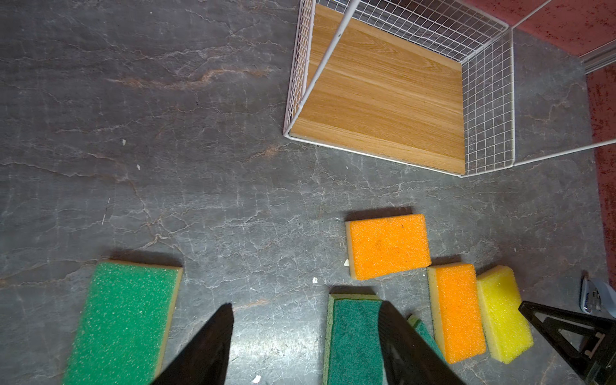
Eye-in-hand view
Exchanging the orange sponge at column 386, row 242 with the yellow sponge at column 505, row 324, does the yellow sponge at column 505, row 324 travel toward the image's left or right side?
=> Left.
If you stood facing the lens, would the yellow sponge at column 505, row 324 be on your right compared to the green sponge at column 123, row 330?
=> No.
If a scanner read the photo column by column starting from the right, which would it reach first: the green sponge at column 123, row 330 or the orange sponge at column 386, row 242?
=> The orange sponge.
